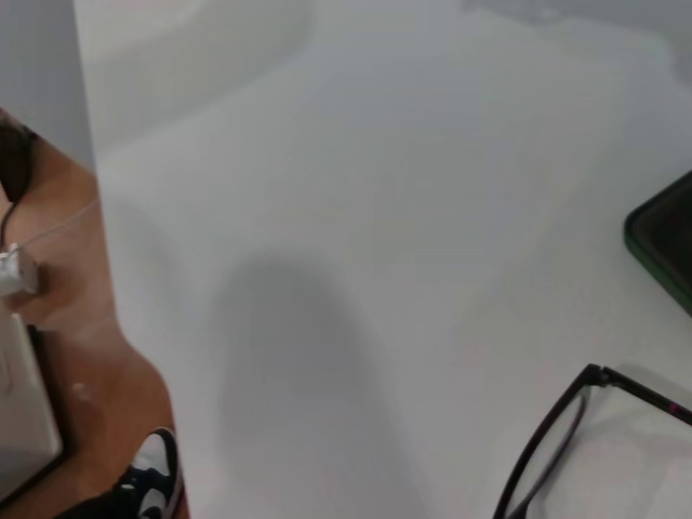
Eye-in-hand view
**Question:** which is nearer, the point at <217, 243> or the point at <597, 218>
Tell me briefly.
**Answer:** The point at <597, 218>, it seems.

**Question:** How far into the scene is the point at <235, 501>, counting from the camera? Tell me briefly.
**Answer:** Maybe 0.302 metres.

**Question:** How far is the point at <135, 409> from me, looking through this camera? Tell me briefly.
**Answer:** It's roughly 1.334 metres from the lens.

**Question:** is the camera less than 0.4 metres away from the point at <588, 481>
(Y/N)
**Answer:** Y.

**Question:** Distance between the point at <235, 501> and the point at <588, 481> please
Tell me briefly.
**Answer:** Just about 0.155 metres.

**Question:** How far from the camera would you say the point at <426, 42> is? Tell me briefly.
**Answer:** Estimated at 0.355 metres.

